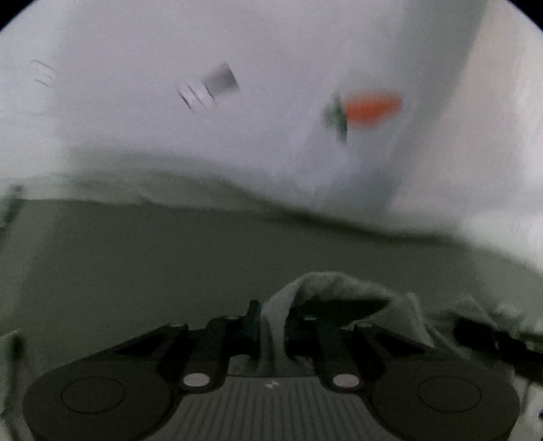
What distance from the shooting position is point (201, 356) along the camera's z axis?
7.0 centimetres

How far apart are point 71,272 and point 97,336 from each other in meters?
0.091

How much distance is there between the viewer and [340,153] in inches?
11.12

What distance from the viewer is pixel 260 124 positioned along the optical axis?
0.259 metres

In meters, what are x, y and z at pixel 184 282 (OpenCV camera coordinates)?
(-0.087, 0.036, 0.240)

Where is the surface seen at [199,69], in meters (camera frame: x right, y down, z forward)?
(-0.074, -0.180, 0.202)

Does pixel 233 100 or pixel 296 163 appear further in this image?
pixel 296 163

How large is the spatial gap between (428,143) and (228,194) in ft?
0.883

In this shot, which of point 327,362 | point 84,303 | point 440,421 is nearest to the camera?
point 440,421

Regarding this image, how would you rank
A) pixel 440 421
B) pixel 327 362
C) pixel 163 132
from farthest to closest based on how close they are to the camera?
pixel 163 132 → pixel 327 362 → pixel 440 421

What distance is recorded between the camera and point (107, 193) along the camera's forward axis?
298 mm

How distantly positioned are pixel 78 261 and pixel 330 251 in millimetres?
297

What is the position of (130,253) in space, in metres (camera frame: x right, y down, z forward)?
(-0.157, 0.008, 0.249)

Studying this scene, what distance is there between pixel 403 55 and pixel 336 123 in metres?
0.114

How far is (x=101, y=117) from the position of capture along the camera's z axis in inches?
9.07

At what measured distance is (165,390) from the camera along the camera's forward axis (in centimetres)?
5.3

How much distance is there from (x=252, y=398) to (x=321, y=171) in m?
0.290

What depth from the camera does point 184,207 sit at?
30.1 cm

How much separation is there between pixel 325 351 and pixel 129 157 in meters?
0.334

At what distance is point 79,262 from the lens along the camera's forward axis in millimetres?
230

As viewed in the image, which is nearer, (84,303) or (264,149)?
(84,303)

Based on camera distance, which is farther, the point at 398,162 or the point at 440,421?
the point at 398,162

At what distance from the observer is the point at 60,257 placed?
22.8 cm
